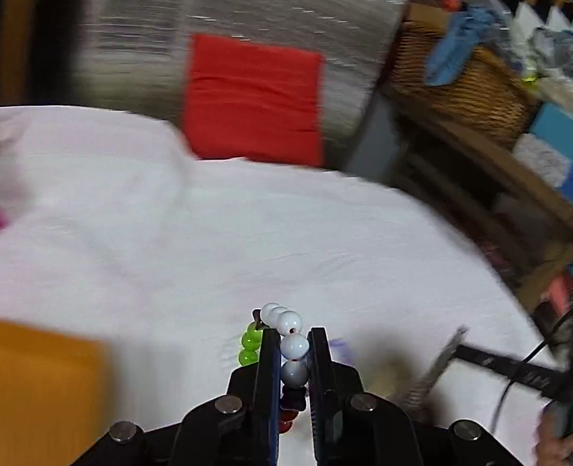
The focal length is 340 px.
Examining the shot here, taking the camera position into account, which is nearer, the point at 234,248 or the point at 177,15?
the point at 234,248

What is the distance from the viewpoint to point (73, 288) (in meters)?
0.343

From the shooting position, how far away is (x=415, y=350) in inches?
16.49

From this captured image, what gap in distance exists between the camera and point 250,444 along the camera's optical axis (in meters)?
0.065

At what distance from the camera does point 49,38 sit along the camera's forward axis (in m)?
0.663

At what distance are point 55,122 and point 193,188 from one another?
12.99 inches

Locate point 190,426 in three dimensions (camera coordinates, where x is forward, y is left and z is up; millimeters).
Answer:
(65, 22, -43)

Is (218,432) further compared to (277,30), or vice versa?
(277,30)

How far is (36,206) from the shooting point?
1.537 feet

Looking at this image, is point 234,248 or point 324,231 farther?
point 324,231

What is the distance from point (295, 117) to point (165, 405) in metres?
0.812

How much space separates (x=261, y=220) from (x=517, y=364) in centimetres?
44.8

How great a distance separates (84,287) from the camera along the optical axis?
349mm

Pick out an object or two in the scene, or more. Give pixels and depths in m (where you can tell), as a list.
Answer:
- white bedspread (124, 215): 0.489 m
- red cushion (256, 99): 0.872 m
- multicoloured bead bracelet (293, 351)

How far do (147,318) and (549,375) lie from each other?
1.303 feet

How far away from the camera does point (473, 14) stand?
62.6 centimetres

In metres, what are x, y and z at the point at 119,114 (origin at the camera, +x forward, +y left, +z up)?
(0.641, 0.360, 0.260)

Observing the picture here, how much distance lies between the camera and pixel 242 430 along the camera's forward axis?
70mm
